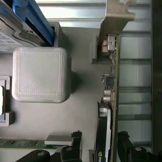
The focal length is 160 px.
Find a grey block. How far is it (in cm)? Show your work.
Location: (41, 73)
Edge pixels: (12, 75), (71, 75)
Size in pixels = 71 - 12 = 59 px
Actual size ≈ 2.9 cm
Distance from the camera = focal length * actual size / size in pixels = 160 * 2.9 / 59 = 7.9 cm
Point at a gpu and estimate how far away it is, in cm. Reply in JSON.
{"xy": [103, 118], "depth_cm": 14.7}
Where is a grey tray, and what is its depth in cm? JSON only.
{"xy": [80, 105], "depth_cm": 22.2}
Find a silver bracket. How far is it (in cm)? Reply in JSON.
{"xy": [116, 13], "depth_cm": 10.1}
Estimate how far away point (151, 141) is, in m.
0.227
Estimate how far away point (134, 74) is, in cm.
22.7
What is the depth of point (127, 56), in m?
0.227
